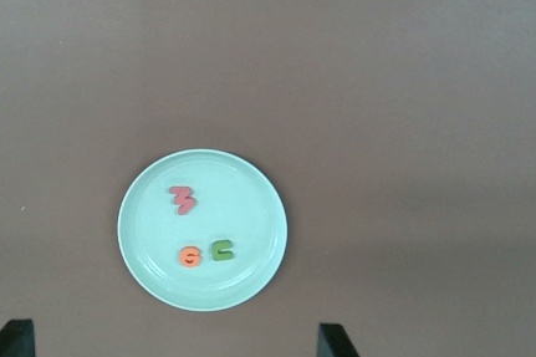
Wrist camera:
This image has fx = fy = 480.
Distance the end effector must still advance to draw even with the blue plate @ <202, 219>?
That'd be 414 mm.
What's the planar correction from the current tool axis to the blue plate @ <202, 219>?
Move the gripper 3 mm right and 62 mm down.
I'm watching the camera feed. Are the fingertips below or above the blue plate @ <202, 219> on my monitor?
The fingertips appear below the blue plate @ <202, 219> in the image.
